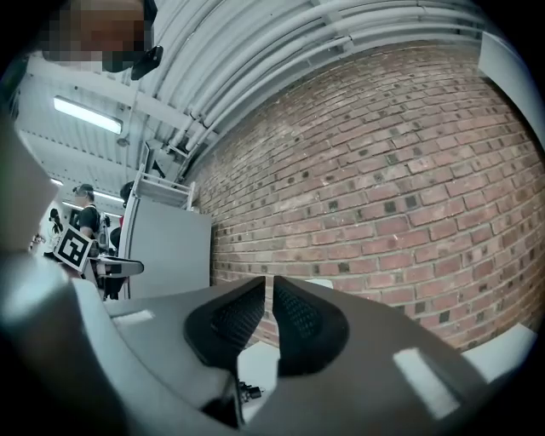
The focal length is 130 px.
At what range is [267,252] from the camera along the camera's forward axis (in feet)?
1.998

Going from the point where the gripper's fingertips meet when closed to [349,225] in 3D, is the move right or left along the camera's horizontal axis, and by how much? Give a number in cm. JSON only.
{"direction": "right", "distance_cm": 29.4}

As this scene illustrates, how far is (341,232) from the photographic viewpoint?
16.95 inches

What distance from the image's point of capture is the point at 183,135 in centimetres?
119.1

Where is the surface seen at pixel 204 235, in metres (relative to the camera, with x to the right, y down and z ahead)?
(-0.435, 0.162, 0.812)

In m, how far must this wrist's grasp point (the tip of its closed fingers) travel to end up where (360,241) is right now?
0.425

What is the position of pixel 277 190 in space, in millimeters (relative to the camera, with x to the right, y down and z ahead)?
(40, -110, 660)

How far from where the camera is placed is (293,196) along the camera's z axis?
0.592m

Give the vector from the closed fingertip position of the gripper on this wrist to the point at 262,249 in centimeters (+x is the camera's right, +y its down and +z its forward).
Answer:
(-2.7, 14.0, 52.6)

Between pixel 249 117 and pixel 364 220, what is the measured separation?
1.252m

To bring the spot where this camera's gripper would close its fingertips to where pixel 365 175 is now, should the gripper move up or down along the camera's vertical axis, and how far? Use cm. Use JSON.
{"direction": "up", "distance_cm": 18.7}

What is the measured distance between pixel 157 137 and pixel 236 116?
139.3 cm

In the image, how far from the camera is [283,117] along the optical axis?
30.30 inches

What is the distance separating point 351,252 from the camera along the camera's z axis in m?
0.394

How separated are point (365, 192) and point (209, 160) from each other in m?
1.564

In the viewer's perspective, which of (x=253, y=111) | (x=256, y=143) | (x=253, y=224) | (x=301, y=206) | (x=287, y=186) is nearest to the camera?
(x=301, y=206)

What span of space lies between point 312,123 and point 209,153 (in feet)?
4.311

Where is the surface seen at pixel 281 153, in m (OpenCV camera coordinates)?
(0.069, -0.330, 0.698)

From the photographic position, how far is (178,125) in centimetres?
123.1

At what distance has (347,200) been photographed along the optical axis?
44.1 cm

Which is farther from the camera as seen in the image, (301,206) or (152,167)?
(152,167)

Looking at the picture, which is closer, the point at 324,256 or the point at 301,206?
the point at 324,256

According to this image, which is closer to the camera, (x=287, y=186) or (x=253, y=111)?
(x=287, y=186)

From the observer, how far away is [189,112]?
1.270 metres

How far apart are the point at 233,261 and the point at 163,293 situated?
44.4 cm

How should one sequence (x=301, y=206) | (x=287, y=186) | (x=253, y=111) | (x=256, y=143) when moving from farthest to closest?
(x=253, y=111), (x=256, y=143), (x=287, y=186), (x=301, y=206)

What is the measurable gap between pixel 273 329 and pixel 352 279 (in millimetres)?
430
